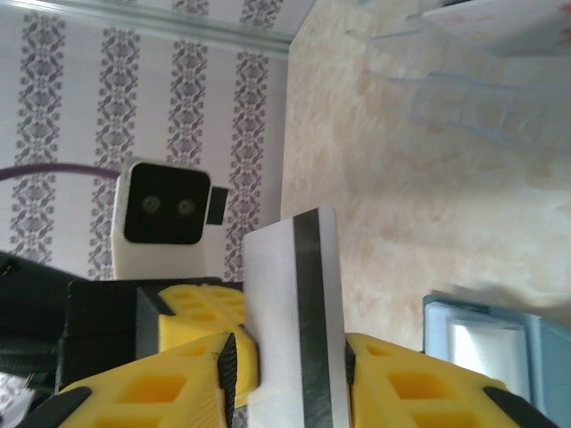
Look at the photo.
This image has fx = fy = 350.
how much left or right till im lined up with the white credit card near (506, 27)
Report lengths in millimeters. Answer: right 93
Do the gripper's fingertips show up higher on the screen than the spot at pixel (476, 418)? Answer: yes
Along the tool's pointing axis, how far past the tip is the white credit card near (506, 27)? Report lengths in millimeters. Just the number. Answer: 99
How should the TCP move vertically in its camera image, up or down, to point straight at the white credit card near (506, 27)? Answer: up
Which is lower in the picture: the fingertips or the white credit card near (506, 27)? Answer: the fingertips
